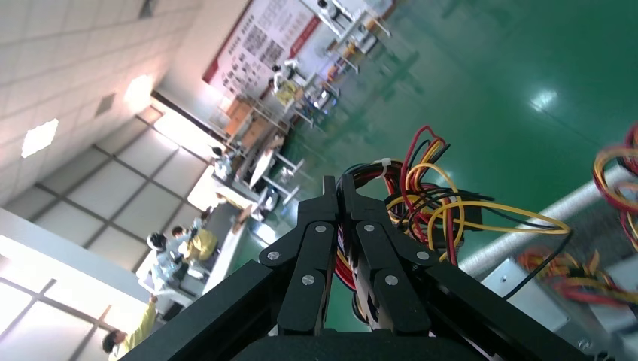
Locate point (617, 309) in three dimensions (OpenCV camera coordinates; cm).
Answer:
(32.7, 13.8, 35.7)

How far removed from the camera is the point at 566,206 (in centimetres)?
55.6

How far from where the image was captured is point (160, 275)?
3.555 m

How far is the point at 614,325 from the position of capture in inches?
13.94

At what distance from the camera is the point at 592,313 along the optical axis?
14.67 inches

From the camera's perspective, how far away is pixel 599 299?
371 millimetres

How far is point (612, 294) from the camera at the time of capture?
365 millimetres

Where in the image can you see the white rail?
(514, 241)

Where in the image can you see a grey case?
[526,290]

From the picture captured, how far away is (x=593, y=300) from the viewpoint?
1.230 ft

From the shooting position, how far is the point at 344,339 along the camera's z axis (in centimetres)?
7.0

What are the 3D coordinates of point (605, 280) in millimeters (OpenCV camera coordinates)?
(336, 114, 381)
